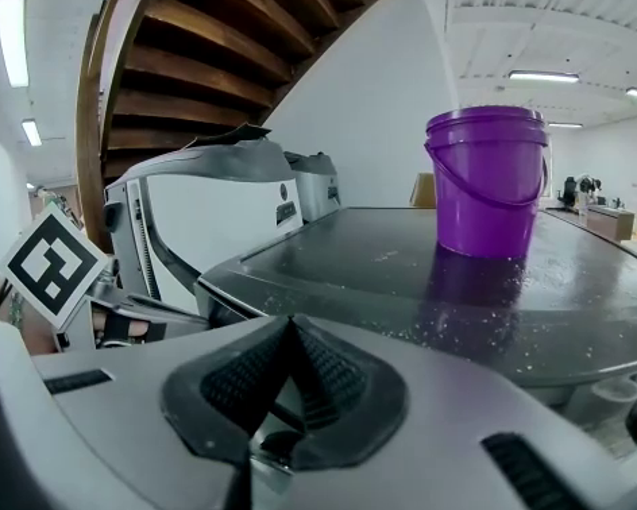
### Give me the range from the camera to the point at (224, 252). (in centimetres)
45.5

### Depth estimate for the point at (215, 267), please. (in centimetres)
24.5

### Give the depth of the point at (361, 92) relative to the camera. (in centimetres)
116.8

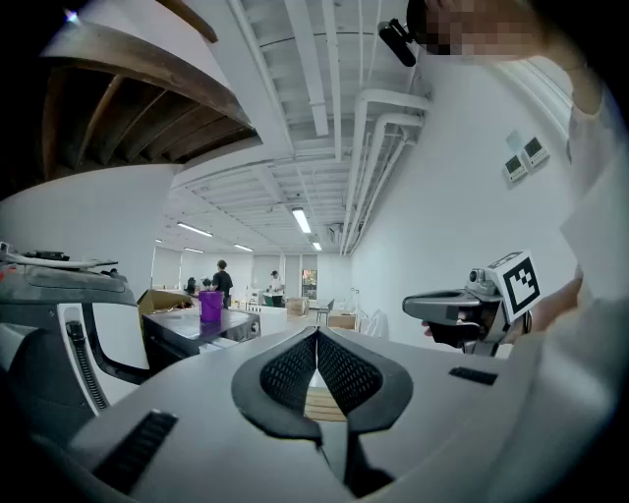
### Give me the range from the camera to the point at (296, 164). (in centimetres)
144.5

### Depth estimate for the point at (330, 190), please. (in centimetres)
245.5

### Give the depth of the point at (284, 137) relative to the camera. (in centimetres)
116.1

